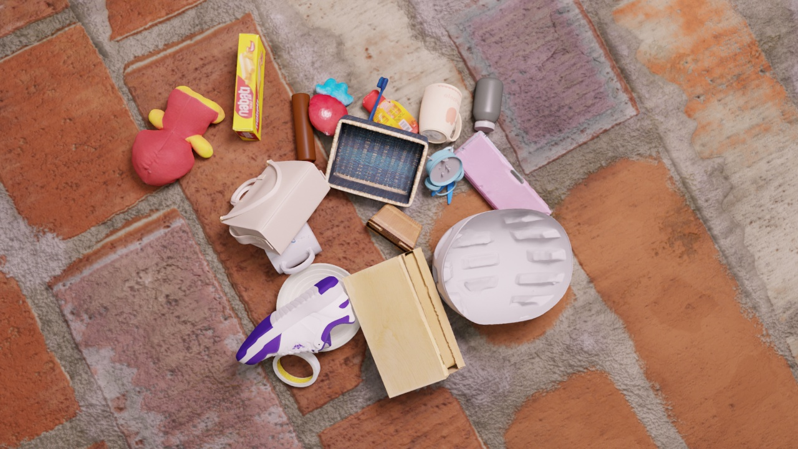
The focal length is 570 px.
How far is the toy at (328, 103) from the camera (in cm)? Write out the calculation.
Edges: (344, 82), (323, 133)
Physical size ≈ 11.7 cm
Apparent size = √((344 - 323)² + (133 - 82)²) = 55 px
Distance = focal length · physical size / apparent size = 570 · 11.7 / 55 = 121.3 cm
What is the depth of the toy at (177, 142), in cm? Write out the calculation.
Edges: (201, 95), (149, 185)
Physical size ≈ 21.2 cm
Apparent size = √((201 - 149)² + (185 - 95)²) = 104 px
Distance = focal length · physical size / apparent size = 570 · 21.2 / 104 = 116.2 cm
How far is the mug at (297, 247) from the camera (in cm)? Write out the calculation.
Edges: (273, 266), (316, 238)
Physical size ≈ 10.4 cm
Apparent size = √((316 - 273)² + (266 - 238)²) = 51 px
Distance = focal length · physical size / apparent size = 570 · 10.4 / 51 = 116.2 cm
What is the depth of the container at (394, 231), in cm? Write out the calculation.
Edges: (370, 218), (414, 248)
Physical size ≈ 11.2 cm
Apparent size = √((414 - 370)² + (248 - 218)²) = 53 px
Distance = focal length · physical size / apparent size = 570 · 11.2 / 53 = 120.5 cm
